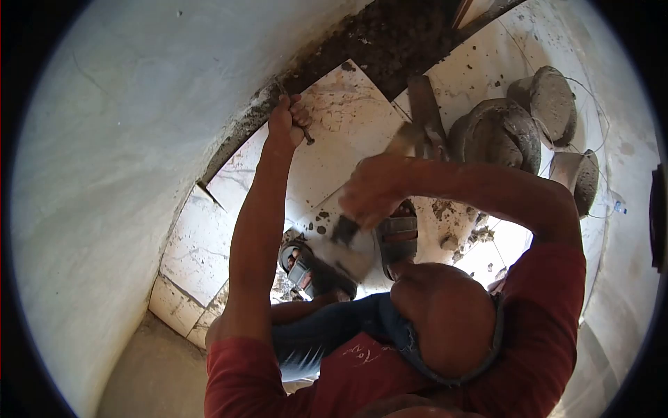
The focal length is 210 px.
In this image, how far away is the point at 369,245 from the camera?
0.59m

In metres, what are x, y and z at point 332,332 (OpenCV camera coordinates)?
(-0.015, 0.223, 0.374)

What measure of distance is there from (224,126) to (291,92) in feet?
0.57

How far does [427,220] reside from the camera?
1.837 ft

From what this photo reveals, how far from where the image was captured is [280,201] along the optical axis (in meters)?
0.35

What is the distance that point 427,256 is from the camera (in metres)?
0.62

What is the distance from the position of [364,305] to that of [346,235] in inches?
8.37

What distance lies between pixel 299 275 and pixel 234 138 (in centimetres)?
41.0

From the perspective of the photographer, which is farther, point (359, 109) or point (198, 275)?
point (198, 275)

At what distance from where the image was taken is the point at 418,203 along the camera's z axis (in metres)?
0.54

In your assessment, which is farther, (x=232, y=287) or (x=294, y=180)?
(x=294, y=180)

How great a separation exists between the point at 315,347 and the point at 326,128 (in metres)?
0.45

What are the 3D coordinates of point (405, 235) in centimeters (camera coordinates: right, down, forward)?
(15.9, 4.3, 50.4)

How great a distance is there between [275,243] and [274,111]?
0.801 feet

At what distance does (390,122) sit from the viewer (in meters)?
0.44

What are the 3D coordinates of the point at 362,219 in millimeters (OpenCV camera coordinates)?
(36, 2, 344)

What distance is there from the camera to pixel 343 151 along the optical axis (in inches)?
18.58

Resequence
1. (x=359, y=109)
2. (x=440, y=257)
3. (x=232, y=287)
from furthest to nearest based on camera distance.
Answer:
(x=440, y=257) > (x=359, y=109) > (x=232, y=287)

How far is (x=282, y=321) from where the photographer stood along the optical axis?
0.33 m

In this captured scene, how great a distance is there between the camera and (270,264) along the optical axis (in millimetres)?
318

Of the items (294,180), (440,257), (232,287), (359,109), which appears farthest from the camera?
(440,257)

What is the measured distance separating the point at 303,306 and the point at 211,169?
43.6 centimetres
